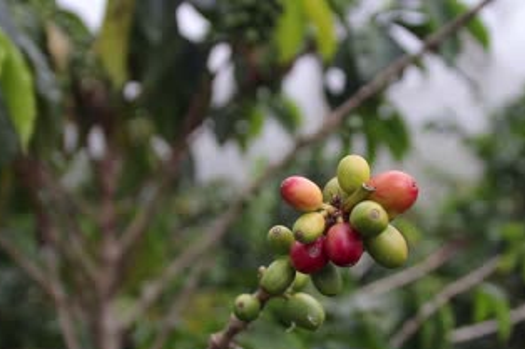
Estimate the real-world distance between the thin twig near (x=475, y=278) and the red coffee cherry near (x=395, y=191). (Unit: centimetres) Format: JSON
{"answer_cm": 36}

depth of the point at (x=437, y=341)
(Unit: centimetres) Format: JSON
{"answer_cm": 58}

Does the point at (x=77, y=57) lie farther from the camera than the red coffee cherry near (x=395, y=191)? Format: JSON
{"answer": true}

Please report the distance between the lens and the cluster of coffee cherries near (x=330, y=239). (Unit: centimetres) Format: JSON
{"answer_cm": 29}

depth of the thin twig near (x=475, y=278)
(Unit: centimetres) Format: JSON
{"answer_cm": 64}

